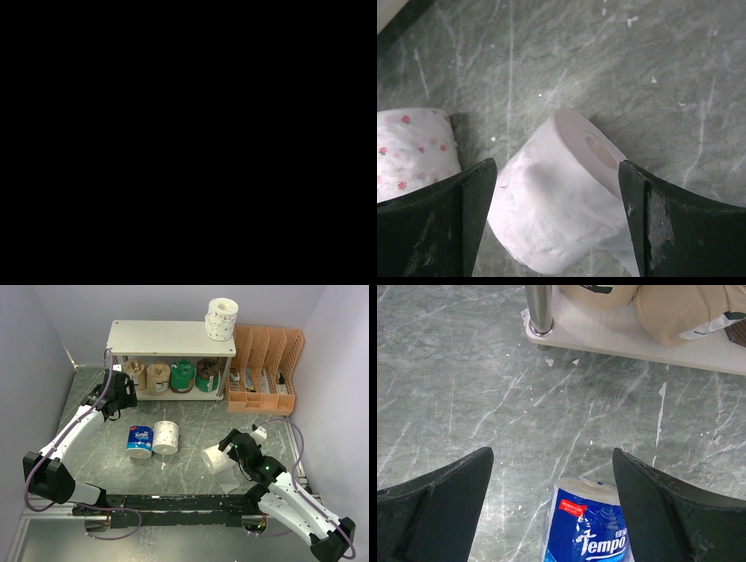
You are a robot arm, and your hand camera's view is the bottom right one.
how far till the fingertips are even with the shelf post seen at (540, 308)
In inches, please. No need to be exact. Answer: 6 in
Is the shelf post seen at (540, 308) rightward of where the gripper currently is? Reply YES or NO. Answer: NO
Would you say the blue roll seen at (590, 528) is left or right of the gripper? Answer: Right
